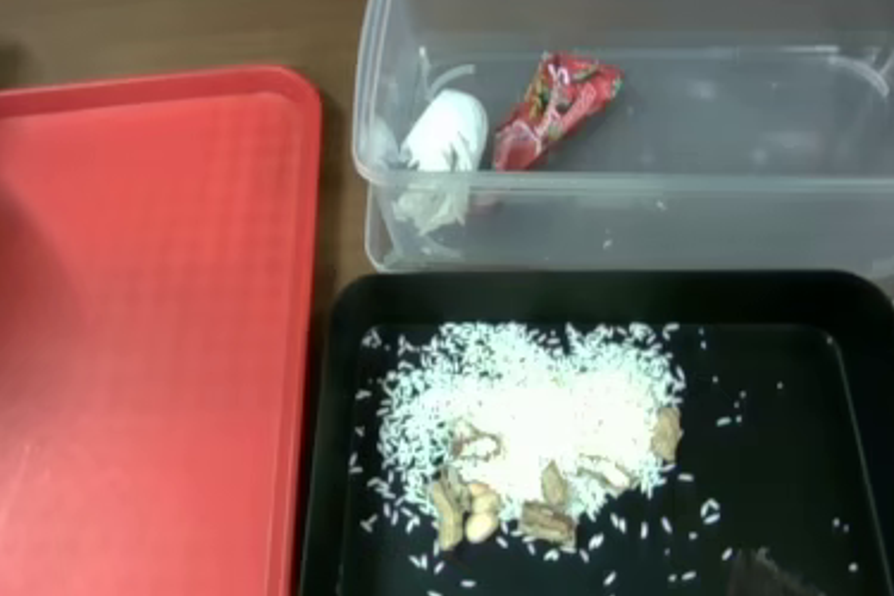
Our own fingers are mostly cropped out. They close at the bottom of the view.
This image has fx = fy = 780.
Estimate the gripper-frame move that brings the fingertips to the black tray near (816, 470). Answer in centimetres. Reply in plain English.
Move 21.9 cm right, 15.3 cm down and 22.7 cm forward.
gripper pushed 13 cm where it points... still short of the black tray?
yes
